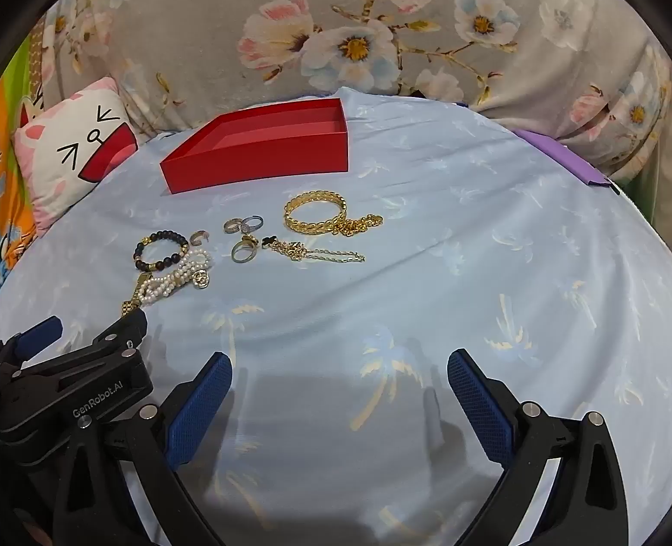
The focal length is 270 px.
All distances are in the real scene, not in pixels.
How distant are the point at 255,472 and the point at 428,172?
32.9 centimetres

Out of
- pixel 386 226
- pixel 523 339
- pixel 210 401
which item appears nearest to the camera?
pixel 210 401

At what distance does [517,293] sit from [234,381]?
19.3cm

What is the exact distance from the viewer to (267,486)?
90 millimetres

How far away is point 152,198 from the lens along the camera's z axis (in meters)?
0.30

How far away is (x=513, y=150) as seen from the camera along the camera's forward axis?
0.39 m

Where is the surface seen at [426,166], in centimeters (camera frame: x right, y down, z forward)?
(11.3, -13.5, 30.4)

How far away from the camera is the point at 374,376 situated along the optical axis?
129mm

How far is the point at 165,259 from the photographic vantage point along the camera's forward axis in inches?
7.72

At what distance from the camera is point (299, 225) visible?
21.4cm

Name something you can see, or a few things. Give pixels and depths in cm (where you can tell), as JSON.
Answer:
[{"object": "gold bangle", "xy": [315, 213]}, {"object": "empty red box", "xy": [262, 159], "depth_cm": 28.0}, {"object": "dark bead bracelet", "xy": [161, 250]}, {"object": "cartoon pillow", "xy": [67, 159]}, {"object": "pearl strand", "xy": [177, 275]}, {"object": "flowered blanket", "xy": [382, 47]}]

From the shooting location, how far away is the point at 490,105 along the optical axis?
0.48 m

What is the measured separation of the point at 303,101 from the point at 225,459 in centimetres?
52.4

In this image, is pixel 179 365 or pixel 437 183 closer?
pixel 179 365

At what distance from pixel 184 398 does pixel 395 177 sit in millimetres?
286

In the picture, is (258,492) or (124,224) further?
(124,224)

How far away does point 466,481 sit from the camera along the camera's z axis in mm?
84

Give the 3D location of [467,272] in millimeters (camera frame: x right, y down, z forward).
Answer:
(94, -1, 175)
